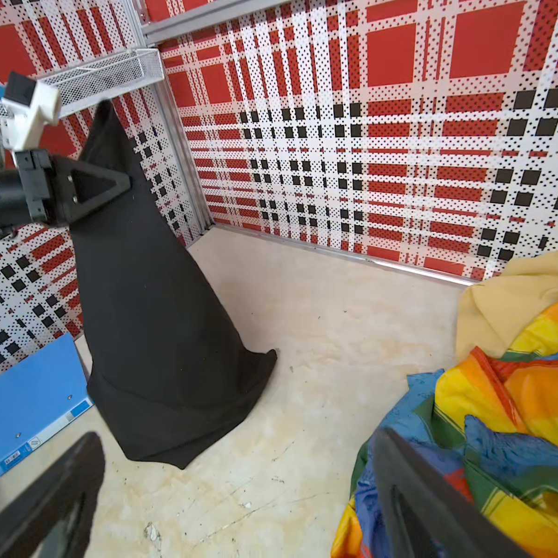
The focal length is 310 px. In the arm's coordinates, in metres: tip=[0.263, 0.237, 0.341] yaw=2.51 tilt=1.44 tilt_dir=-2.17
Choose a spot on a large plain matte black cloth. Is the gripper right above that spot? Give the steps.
Large plain matte black cloth: at (176, 384)
Where the gripper would land: below the picture
Error right in the picture ≈ -0.131 m
Error up in the picture ≈ 0.206 m
Picture right, in the arm's axes = (cos(yaw), sin(yaw)) = (cos(2.51), sin(2.51)) = (-0.807, 0.590)
Picture up, in the arm's axes = (-sin(yaw), cos(yaw)) = (-0.590, -0.807)
Move = error right × picture right + error up × picture up = -0.131 × (-0.807, 0.590) + 0.206 × (-0.590, -0.807) = (-0.016, -0.244) m
Target = tip + move = (0.263, 0.237) + (-0.016, -0.244) = (0.247, -0.007) m
Length of the move = √((-0.016)² + (-0.244)²) = 0.245 m
Lined up (within 0.02 m)? 0.245 ≥ 0.02, so no
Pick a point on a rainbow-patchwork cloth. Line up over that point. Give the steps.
Rainbow-patchwork cloth: at (548, 428)
Where the gripper would land: below the picture
Error right in the picture ≈ 0.254 m
Error up in the picture ≈ 0.118 m
Picture right, in the arm's axes = (cos(yaw), sin(yaw)) = (cos(2.51), sin(2.51)) = (-0.807, 0.590)
Picture up, in the arm's axes = (-sin(yaw), cos(yaw)) = (-0.590, -0.807)
Move = error right × picture right + error up × picture up = 0.254 × (-0.807, 0.590) + 0.118 × (-0.590, -0.807) = (-0.275, 0.055) m
Target = tip + move = (0.263, 0.237) + (-0.275, 0.055) = (-0.012, 0.292) m
Length of the move = √((-0.275)² + 0.055²) = 0.280 m
Already lined up (within 0.02 m)? 0.280 ≥ 0.02, so no
